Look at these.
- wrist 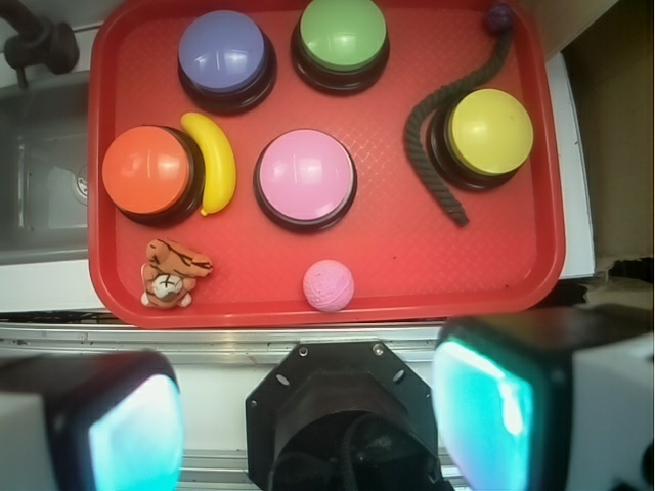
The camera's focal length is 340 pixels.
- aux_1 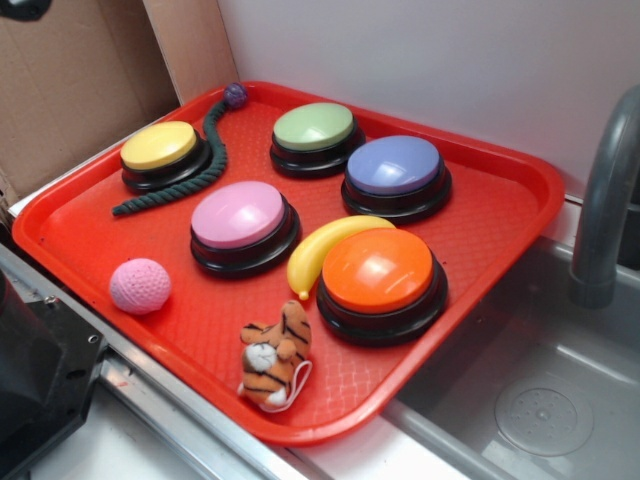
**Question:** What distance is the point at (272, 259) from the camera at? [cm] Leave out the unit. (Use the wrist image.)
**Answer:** 28.9

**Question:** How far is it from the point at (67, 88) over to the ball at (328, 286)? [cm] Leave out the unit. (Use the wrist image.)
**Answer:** 30.5

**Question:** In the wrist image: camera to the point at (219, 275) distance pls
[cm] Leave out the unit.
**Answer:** 28.7

